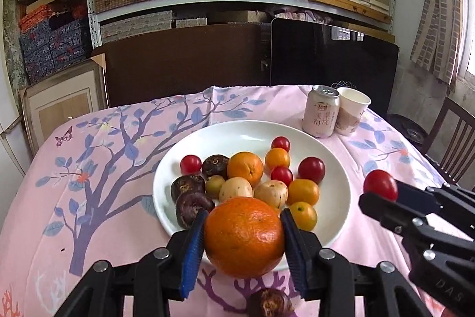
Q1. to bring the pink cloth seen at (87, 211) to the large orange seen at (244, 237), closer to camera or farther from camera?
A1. closer

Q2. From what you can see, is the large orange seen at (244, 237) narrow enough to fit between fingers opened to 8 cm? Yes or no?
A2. Yes.

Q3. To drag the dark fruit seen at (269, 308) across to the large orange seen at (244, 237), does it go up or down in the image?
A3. up

